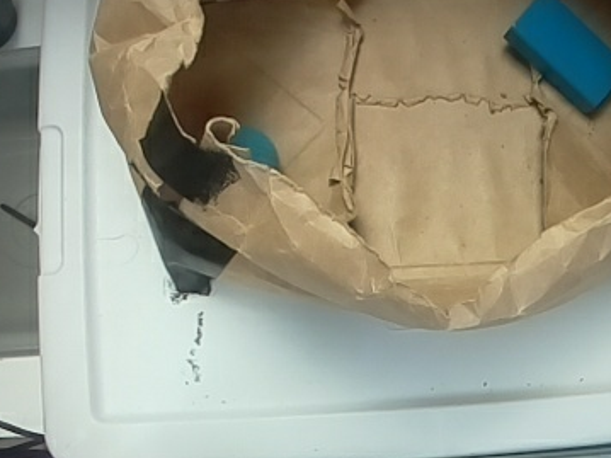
The camera is separated from the blue block at (x=574, y=60) by 0.289 m.
The real-world width of the blue block at (x=574, y=60) is close to 0.035 m.
The physical length of the blue block at (x=574, y=60) comes to roughly 0.062 m.
